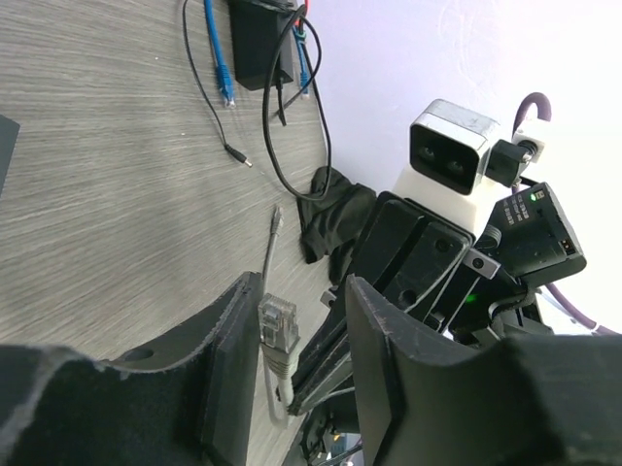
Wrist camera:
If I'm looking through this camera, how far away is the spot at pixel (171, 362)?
about 0.064 m
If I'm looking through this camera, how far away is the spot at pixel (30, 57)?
about 0.219 m
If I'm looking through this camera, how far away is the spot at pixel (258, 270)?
about 0.433 m
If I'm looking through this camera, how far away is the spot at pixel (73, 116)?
about 0.239 m
